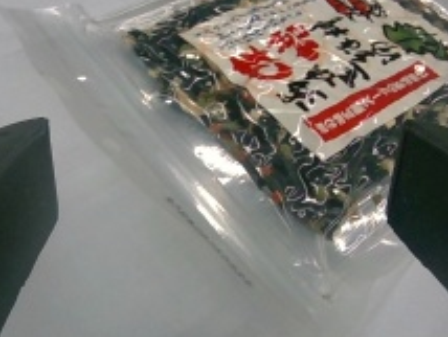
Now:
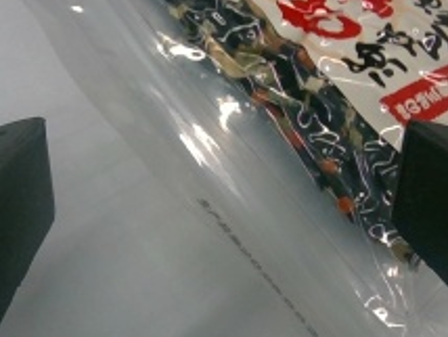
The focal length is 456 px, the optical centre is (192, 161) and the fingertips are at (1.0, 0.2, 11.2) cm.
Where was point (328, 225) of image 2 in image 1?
[268, 213]
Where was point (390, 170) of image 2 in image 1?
[314, 169]
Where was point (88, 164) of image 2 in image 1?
[90, 183]
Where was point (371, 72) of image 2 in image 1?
[298, 101]
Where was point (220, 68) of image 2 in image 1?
[186, 109]
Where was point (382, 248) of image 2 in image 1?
[303, 224]
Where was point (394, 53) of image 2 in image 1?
[317, 86]
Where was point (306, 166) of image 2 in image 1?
[248, 172]
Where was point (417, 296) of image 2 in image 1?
[329, 256]
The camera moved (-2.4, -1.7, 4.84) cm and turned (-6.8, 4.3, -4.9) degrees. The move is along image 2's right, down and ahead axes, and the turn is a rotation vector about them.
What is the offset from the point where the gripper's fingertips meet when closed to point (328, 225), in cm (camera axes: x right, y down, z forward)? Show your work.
Match in image 1: (268, 213)
Lens distortion: small
With the camera's turn undone = (268, 213) rotated by (6.8, -4.3, 4.9) degrees = (230, 163)
Shift in x = 230 − 328 = -98 px
Pixels from centre = 230 − 192 = 38 px
Depth = (focal length × move right − pixels from centre × move ahead) / shift = (456 × (-2.4) − 38 × 4.84) / (-98) = (-1094.4 − 183.92) / (-98) = -1278.32 / (-98) = 13.0 cm
Right of the camera = (x − centre x) × depth / focal length = (328 − 192) × 13.0 / 456 = 3.9 cm
Down from the camera = (y − centre y) × depth / focal length = (225 − 161) × 13.0 / 456 = 1.8 cm
From the fingertips = (right, down, depth) − fingertips = (3.9, 1.8, 13.0) − (1.0, 0.2, 11.2) = (2.9, 1.6, 1.8) cm
Is that point where the fingertips would close? no
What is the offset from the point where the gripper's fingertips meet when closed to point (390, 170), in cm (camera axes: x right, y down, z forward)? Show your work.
Match in image 1: (314, 169)
Lens distortion: small
With the camera's turn undone = (314, 169) rotated by (6.8, -4.3, 4.9) degrees = (280, 124)
Shift in x = 280 − 390 = -110 px
Pixels from centre = 280 − 192 = 88 px
Depth = (focal length × move right − pixels from centre × move ahead) / shift = (456 × (-2.4) − 88 × 4.84) / (-110) = (-1094.4 − 425.92) / (-110) = -1520.32 / (-110) = 13.8 cm
Right of the camera = (x − centre x) × depth / focal length = (390 − 192) × 13.8 / 456 = 6.0 cm
Down from the camera = (y − centre y) × depth / focal length = (170 − 161) × 13.8 / 456 = 0.3 cm
From the fingertips = (right, down, depth) − fingertips = (6.0, 0.3, 13.8) − (1.0, 0.2, 11.2) = (5.0, 0.1, 2.6) cm
Is that point where the fingertips would close? no
